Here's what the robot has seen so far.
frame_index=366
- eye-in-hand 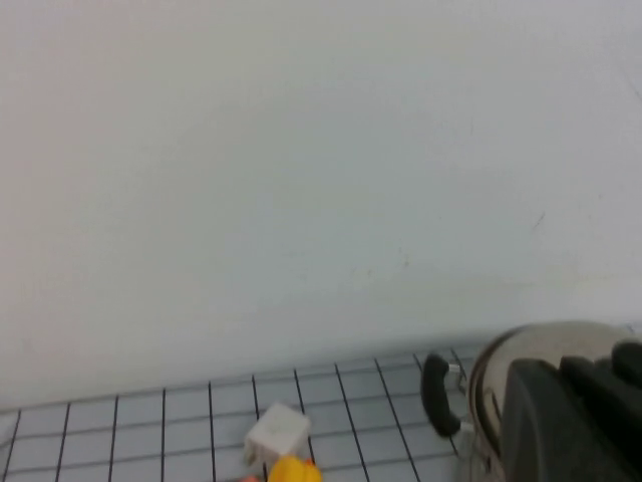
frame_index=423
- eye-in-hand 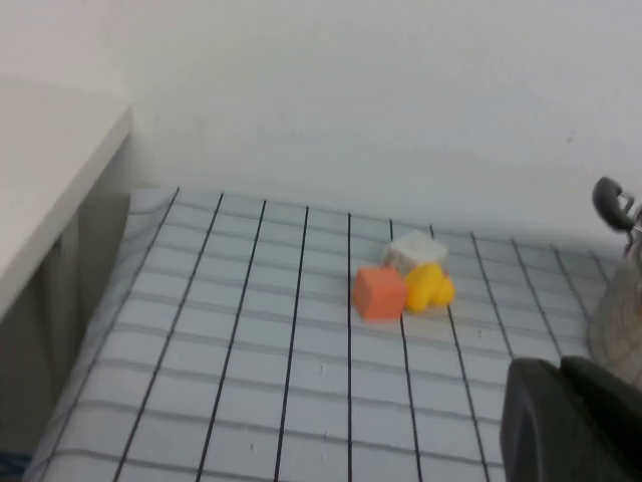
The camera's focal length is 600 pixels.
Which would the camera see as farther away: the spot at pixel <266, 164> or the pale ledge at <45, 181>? The spot at pixel <266, 164>.
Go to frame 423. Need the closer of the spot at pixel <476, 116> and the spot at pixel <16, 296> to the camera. The spot at pixel <16, 296>.
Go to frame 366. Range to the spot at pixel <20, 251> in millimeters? 549 millimetres.
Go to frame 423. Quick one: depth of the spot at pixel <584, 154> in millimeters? 675 millimetres.
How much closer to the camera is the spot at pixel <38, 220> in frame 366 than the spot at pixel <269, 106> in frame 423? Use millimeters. 114 millimetres.
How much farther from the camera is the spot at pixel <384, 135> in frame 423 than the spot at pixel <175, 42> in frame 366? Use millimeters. 195 millimetres.
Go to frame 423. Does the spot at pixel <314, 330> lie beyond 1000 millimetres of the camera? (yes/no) No.
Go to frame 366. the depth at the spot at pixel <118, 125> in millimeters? 500 millimetres.
